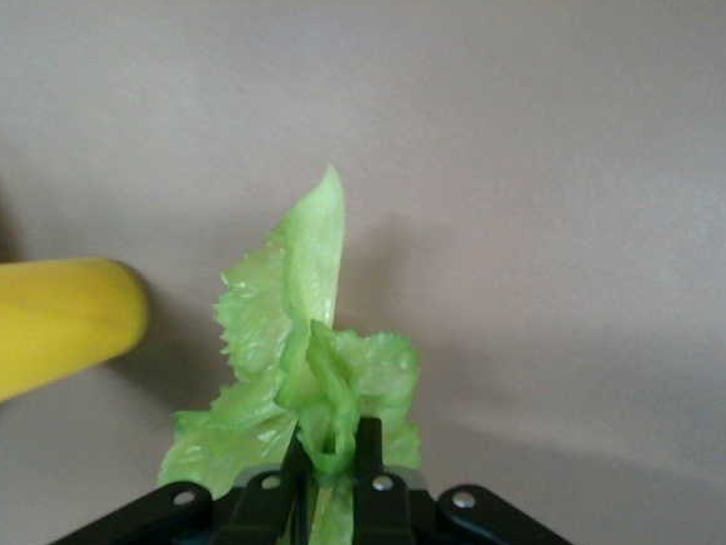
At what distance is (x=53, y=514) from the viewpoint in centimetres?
23.5

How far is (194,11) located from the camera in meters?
0.203

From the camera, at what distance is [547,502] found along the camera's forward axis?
197 mm

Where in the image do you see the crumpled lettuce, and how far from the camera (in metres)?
(299, 332), 0.149 metres

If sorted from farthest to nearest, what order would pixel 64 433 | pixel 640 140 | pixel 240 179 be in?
pixel 64 433 > pixel 240 179 > pixel 640 140

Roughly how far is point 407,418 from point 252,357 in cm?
7.6

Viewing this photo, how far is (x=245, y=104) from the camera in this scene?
20.3 centimetres

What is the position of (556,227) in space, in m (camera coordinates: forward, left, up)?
(0.188, -0.076, 0.017)

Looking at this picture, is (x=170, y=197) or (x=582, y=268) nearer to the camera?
(x=582, y=268)

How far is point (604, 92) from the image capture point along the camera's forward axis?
0.181 m

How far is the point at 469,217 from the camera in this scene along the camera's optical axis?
7.59 inches

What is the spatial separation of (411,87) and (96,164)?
141 millimetres

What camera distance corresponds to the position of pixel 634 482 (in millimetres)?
191

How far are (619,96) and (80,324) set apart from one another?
22.2cm

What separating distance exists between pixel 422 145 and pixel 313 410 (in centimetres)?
11.1

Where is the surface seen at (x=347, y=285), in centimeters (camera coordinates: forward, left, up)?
(20.3, 0.6, -0.5)

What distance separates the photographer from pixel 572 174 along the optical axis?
0.185 metres

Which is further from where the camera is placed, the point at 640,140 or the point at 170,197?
the point at 170,197
